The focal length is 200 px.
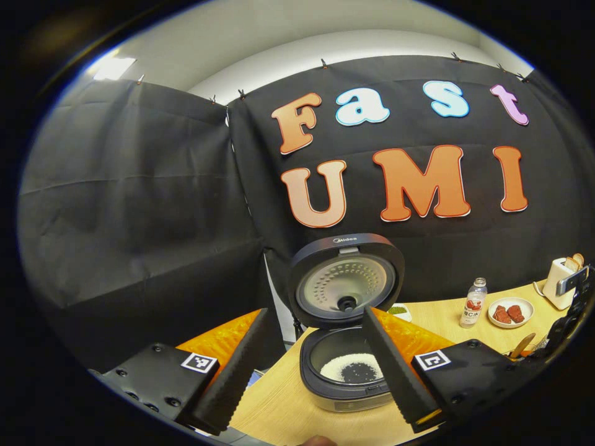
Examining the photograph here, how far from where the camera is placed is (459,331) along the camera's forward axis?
14.02 inches

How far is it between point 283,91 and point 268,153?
1.423ft

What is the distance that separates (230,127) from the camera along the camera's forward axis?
107.0 cm

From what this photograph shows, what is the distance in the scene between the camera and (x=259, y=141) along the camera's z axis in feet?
3.44

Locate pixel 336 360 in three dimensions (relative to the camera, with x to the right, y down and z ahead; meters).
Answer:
(0.089, 0.385, 0.371)

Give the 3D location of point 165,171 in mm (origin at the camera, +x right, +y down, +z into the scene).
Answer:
(-537, -230, 644)

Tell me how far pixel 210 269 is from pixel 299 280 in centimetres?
56.8

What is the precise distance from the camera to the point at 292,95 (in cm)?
86.8

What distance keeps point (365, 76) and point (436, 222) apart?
83.7 centimetres

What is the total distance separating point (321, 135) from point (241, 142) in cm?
50.6

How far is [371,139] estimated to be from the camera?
0.72 meters

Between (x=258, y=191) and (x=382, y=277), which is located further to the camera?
(x=258, y=191)

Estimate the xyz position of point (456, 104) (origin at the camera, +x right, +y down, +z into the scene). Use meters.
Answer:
(0.672, -0.593, 0.488)

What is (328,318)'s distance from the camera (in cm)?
41.4

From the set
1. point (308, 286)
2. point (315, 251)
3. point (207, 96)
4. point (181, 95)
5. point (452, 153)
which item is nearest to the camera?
point (315, 251)

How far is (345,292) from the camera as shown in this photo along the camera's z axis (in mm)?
407

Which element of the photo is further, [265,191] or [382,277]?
[265,191]

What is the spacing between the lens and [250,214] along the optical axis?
1.14 metres

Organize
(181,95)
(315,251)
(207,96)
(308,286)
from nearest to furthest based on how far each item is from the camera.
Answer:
1. (315,251)
2. (308,286)
3. (181,95)
4. (207,96)

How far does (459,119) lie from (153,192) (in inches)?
49.55

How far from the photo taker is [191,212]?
0.76 metres

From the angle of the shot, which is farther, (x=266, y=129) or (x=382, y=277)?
(x=266, y=129)

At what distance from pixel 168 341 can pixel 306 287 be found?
61.8cm
